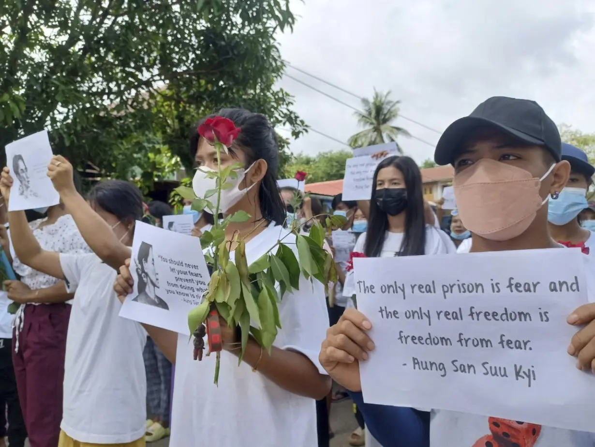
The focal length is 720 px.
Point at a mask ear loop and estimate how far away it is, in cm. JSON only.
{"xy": [555, 192], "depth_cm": 120.5}
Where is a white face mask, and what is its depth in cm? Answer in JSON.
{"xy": [225, 193], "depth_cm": 142.4}
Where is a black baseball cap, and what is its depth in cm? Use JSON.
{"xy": [504, 121], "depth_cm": 116.9}
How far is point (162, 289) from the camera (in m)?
1.406
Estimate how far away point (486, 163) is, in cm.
119.0
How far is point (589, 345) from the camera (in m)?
0.964
